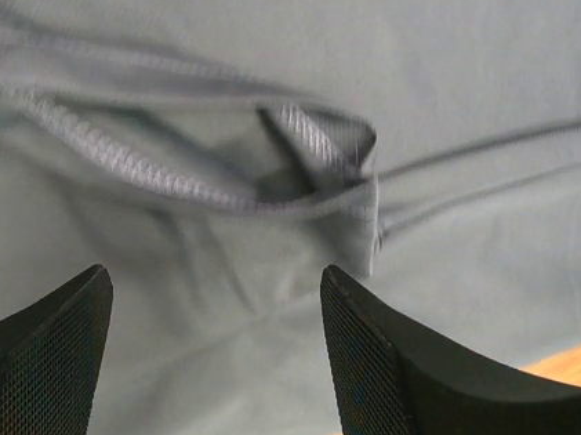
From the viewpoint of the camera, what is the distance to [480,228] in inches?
9.56

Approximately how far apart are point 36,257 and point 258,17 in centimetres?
10.3

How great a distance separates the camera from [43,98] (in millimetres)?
148

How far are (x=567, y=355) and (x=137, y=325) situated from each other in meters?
0.237

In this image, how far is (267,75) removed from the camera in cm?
17.7

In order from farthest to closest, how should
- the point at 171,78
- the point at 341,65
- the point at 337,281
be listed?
the point at 341,65, the point at 171,78, the point at 337,281

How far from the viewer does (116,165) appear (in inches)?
6.18

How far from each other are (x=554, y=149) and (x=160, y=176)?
0.174 m

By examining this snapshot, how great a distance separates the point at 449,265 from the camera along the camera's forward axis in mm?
242

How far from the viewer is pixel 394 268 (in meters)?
0.229

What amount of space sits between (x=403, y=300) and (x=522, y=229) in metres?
0.066

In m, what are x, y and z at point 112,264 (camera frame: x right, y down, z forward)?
(-0.059, 0.016, 0.175)

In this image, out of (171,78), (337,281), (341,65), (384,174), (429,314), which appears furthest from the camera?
(429,314)

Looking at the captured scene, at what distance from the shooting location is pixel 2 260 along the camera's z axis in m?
0.158

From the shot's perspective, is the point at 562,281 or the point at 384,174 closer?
the point at 384,174

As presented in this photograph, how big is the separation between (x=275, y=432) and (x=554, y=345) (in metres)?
0.159

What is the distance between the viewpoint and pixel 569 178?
0.256 metres

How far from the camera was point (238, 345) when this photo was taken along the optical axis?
8.18 inches

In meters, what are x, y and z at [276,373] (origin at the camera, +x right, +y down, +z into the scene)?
(-0.006, 0.063, 0.221)

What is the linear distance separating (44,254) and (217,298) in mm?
63

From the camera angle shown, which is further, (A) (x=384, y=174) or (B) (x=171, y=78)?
(A) (x=384, y=174)

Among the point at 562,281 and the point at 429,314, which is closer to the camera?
the point at 429,314

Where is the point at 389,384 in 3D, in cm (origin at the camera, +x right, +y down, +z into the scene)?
(1.5, 2.6, 8.7)
